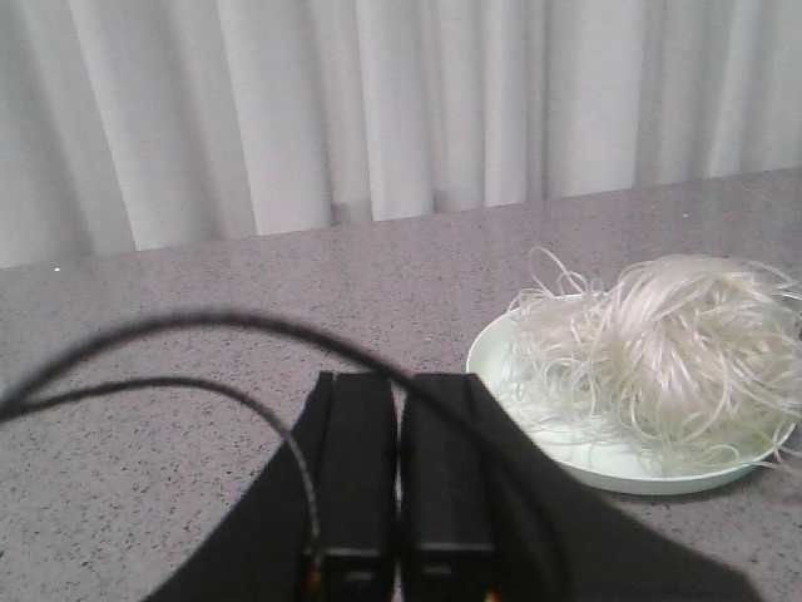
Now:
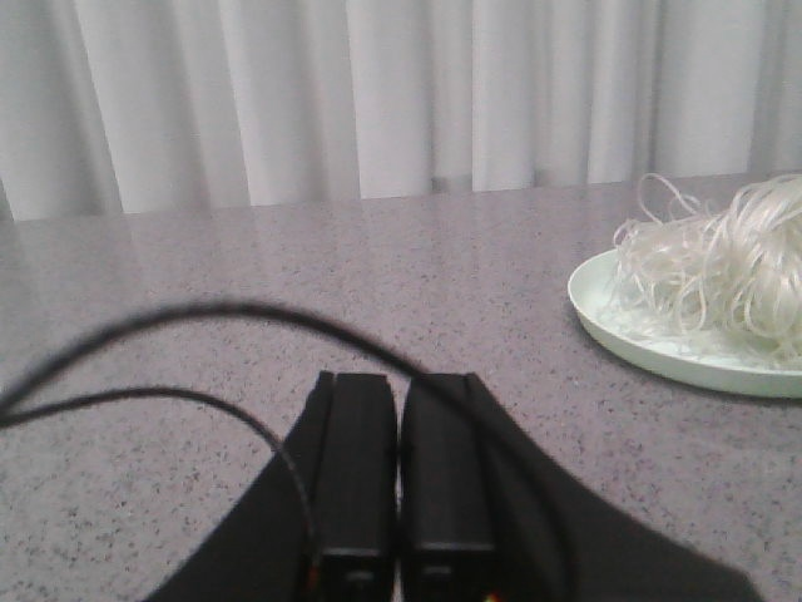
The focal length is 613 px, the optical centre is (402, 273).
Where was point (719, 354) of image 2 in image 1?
[610, 441]
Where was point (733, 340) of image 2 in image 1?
[622, 430]
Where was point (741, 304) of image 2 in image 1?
[627, 398]
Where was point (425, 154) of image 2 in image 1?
[321, 185]
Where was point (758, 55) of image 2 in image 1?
[639, 77]
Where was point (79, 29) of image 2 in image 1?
out of view
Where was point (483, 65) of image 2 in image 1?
[373, 96]
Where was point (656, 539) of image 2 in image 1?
on the gripper
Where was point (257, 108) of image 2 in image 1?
[132, 148]
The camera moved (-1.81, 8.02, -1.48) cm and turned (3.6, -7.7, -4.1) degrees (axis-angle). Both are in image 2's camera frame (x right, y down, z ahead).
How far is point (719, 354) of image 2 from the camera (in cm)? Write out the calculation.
Same point in image 1: (610, 441)
Lens distortion: small
With the camera's turn undone = (610, 441) rotated by (-3.6, 7.7, 4.1) degrees = (697, 513)
Disparity in y = 513 - 354 = 159 px
Pixels from centre = 513 - 273 = 240 px
Depth = (focal length · move down - pixels from centre · move ahead) / disparity = (613 · 8.02 - 240 · (-1.48)) / 159 = (4916.26 - (-355.2)) / 159 = 5271.46 / 159 = 33.2 cm
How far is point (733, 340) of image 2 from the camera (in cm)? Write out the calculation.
Same point in image 1: (622, 430)
Lens distortion: small
With the camera's turn undone = (622, 430) rotated by (-3.6, 7.7, 4.1) degrees = (711, 502)
Disparity in y = 502 - 340 = 162 px
Pixels from centre = 502 - 273 = 229 px
Depth = (focal length · move down - pixels from centre · move ahead) / disparity = (613 · 8.02 - 229 · (-1.48)) / 162 = (4916.26 - (-338.92)) / 162 = 5255.18 / 162 = 32.4 cm
